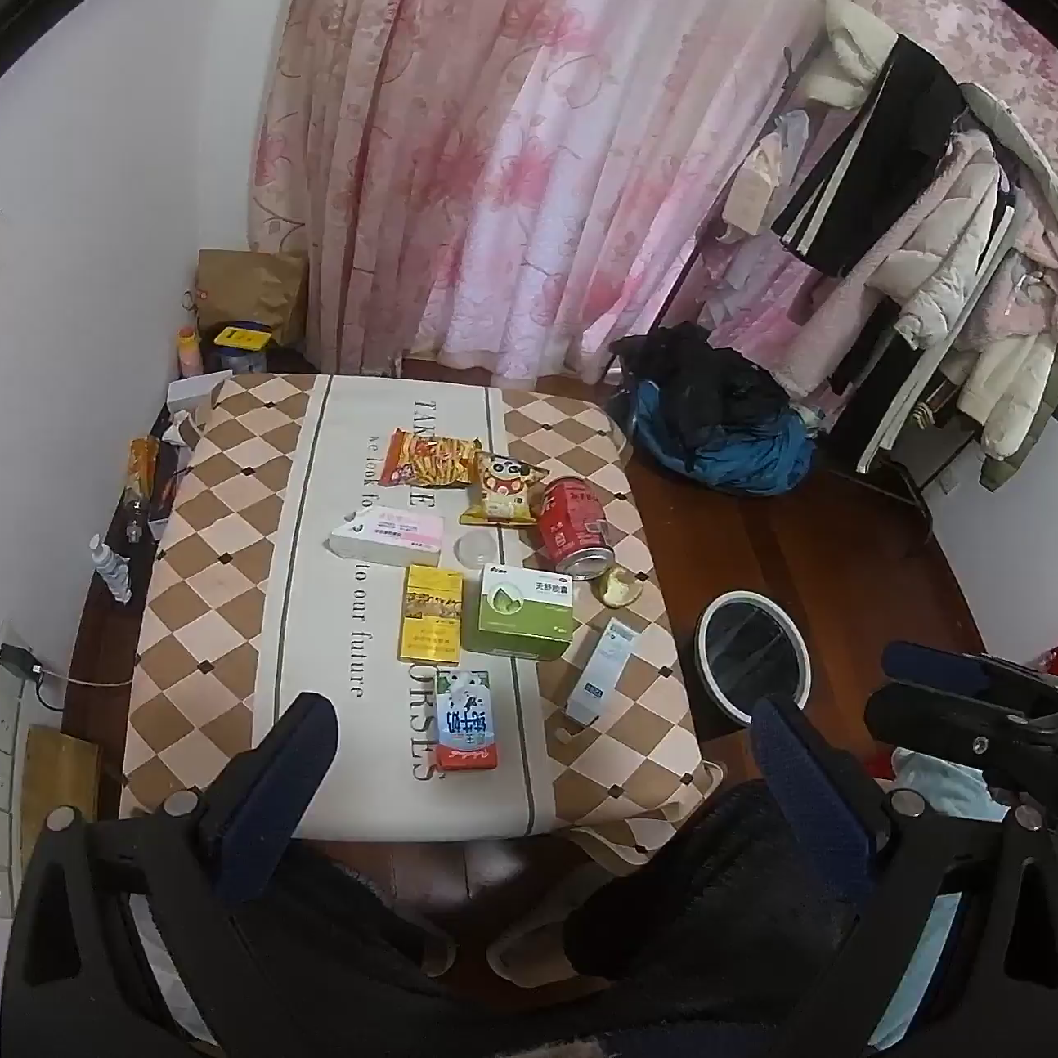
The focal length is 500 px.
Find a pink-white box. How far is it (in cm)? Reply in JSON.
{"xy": [388, 535], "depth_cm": 47.4}
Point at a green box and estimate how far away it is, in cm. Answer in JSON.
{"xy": [526, 621], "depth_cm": 43.8}
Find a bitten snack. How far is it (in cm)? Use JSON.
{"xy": [621, 586], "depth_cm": 55.2}
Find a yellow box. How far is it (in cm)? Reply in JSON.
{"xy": [432, 613], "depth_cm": 46.6}
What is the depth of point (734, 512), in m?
1.397
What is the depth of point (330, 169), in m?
0.679
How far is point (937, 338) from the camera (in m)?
0.790
